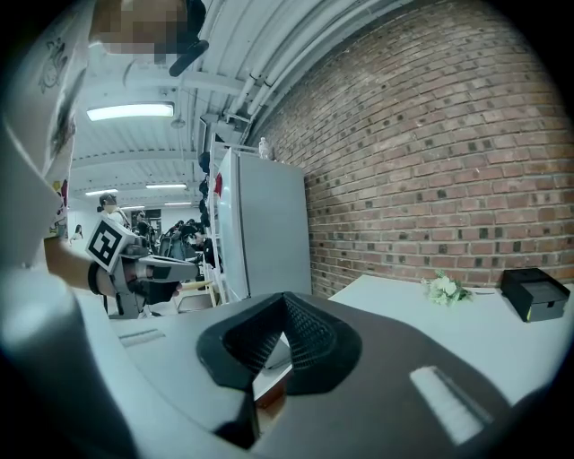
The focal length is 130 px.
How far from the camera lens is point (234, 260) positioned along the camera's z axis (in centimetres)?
72.4

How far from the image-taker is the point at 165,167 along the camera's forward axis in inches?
102.78

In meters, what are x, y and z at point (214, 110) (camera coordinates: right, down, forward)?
(-1.082, -1.787, 1.549)

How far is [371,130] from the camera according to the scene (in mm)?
585

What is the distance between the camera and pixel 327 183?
888 millimetres

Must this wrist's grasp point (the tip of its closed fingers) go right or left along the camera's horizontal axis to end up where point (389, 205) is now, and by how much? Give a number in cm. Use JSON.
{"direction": "right", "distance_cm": 53.1}

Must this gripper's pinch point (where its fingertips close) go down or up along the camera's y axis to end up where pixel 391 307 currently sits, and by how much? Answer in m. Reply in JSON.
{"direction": "down", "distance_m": 0.244}

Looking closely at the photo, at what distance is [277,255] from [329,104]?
1.142 meters

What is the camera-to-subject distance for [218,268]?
107.6 cm

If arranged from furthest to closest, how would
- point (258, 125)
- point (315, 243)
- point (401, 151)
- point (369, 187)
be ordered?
point (258, 125) → point (315, 243) → point (369, 187) → point (401, 151)

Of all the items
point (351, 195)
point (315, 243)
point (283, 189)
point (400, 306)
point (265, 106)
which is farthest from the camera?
point (265, 106)

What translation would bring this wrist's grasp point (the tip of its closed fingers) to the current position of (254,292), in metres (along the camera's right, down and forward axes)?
(-0.172, 0.322, 0.616)

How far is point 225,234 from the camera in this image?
83.6 centimetres

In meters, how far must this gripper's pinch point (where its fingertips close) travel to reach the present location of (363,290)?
0.621

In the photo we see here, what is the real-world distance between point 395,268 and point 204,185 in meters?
2.123

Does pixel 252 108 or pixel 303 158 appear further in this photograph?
pixel 252 108

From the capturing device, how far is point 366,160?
648 mm

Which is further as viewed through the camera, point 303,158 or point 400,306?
point 303,158

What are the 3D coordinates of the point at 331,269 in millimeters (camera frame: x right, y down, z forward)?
(326, 300, 916)

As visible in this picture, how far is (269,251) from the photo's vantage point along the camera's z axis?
0.791 metres

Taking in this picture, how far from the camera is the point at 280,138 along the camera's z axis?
1.306 metres

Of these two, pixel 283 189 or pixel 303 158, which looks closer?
pixel 283 189

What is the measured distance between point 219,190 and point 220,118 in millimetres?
1650

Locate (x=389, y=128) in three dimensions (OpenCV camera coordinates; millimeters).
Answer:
(539, -512, 505)

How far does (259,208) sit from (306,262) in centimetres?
51.3

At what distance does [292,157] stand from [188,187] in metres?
3.850

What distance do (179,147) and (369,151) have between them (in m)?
3.307
